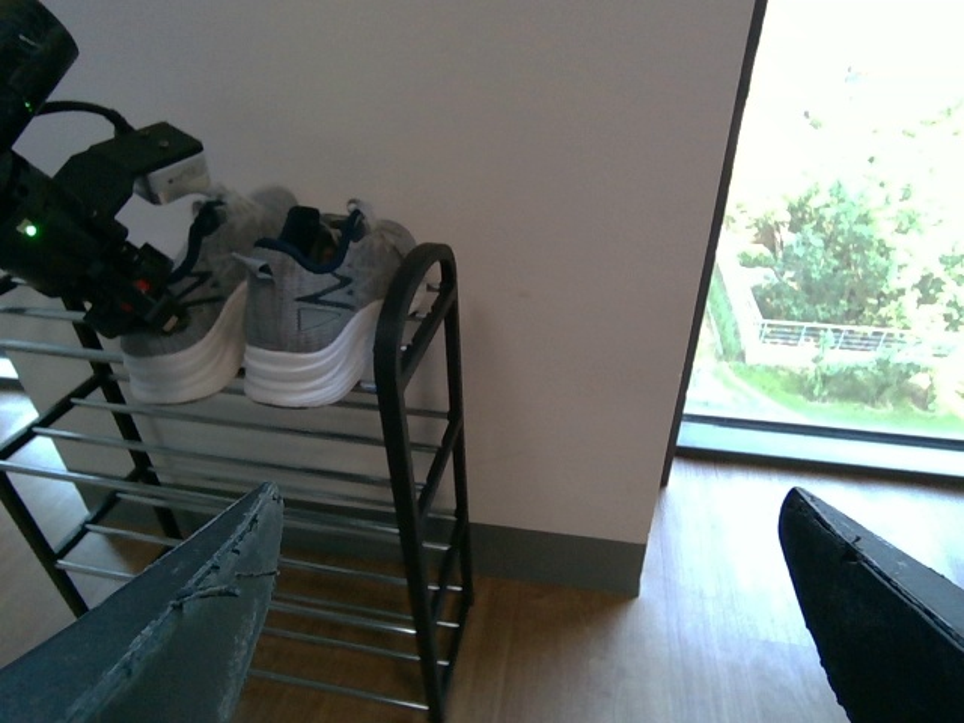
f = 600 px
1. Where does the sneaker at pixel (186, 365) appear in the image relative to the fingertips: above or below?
above
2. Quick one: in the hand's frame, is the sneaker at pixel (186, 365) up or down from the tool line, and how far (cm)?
down 13cm
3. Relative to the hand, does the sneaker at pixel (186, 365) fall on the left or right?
left
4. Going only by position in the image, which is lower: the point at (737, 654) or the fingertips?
the point at (737, 654)
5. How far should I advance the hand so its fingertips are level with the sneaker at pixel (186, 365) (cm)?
about 27cm
